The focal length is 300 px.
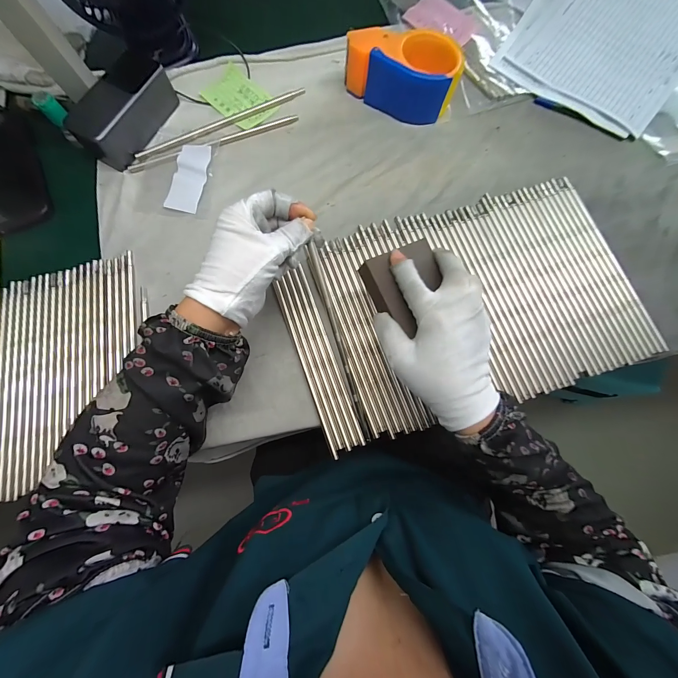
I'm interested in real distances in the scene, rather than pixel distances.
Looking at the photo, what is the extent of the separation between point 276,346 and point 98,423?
0.17 metres

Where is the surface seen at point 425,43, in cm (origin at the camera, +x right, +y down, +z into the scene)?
(10.6, -35.9, 36.6)

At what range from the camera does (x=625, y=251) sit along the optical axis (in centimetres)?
37.3

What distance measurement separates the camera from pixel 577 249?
0.36 meters

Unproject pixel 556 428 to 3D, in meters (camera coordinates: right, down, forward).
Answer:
(0.871, 0.360, 1.202)

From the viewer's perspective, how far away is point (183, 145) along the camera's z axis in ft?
1.28

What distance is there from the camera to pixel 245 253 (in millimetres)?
224

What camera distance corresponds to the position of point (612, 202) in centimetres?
37.9

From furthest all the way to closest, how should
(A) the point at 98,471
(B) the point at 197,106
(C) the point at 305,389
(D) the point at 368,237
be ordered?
(B) the point at 197,106, (D) the point at 368,237, (C) the point at 305,389, (A) the point at 98,471

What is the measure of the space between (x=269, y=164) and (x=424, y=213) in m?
0.21

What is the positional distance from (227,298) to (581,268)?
39.6 cm

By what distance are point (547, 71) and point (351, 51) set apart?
0.28 m

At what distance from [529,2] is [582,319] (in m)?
0.48

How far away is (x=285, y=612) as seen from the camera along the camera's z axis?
164 millimetres

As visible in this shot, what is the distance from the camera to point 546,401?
1.18 m

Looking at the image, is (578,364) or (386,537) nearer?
(386,537)

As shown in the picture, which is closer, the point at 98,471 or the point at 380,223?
the point at 98,471

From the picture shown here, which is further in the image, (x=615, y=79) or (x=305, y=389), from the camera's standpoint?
(x=615, y=79)

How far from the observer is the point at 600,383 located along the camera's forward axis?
35.49 inches

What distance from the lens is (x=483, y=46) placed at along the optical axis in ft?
1.40

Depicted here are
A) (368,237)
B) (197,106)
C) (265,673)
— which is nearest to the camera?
(265,673)

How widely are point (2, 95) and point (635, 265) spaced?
2.855 ft

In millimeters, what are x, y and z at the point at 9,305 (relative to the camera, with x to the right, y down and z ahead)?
(-386, -39, 352)
